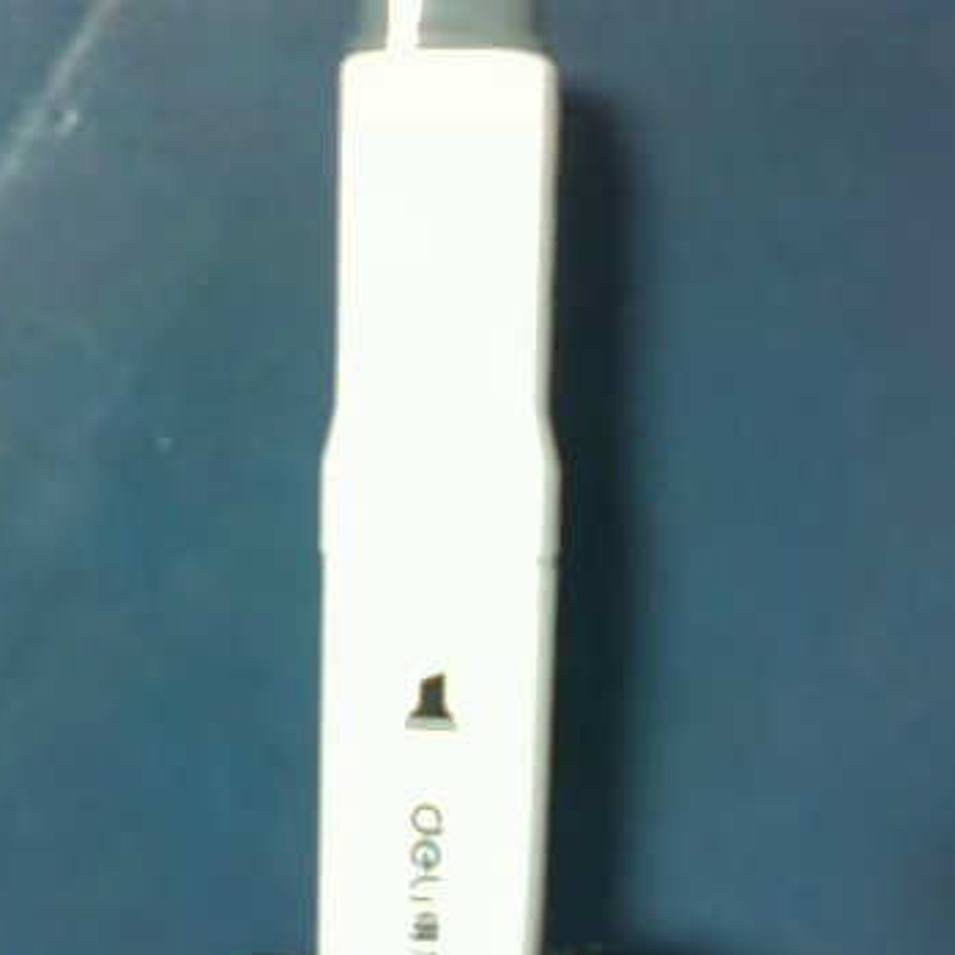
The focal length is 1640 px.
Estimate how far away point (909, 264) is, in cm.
11.5
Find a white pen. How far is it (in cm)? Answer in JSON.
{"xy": [436, 534], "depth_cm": 10.4}
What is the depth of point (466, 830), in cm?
10.6
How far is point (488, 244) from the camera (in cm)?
10.1
